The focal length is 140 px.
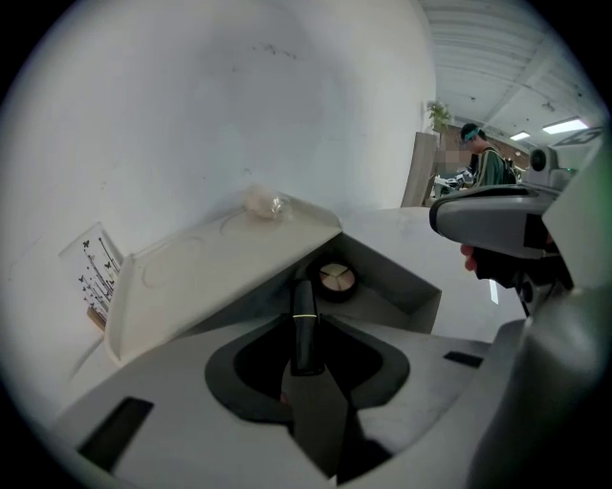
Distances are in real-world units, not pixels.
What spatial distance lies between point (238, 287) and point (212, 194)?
13.9 centimetres

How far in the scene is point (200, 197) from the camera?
0.157 m

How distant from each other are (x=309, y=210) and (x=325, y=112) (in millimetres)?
212

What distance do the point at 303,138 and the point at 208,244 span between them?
22.4 centimetres

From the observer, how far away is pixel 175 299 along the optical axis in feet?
0.290

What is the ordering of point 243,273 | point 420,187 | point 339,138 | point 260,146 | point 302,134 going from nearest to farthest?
point 243,273, point 260,146, point 302,134, point 339,138, point 420,187

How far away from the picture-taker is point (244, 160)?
0.174 metres

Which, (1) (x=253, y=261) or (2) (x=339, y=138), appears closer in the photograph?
(1) (x=253, y=261)

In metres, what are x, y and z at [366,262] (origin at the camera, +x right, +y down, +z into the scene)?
(0.068, 0.019, 0.152)

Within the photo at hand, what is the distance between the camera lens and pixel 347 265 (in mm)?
170

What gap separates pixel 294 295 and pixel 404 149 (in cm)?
83.0

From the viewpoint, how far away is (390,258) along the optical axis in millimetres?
129

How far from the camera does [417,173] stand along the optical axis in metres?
0.715

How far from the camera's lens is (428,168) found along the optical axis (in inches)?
25.71

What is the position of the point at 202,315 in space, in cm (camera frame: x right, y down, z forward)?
(-7.3, 5.0, 8.3)

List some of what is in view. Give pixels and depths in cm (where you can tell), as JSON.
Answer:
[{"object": "open cream cardboard box", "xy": [406, 291], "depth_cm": 12.6}, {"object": "thin gold band", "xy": [304, 315]}, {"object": "round black compact", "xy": [338, 278], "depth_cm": 15.8}]

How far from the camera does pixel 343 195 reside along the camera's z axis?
0.367m

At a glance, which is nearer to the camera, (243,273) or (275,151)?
(243,273)
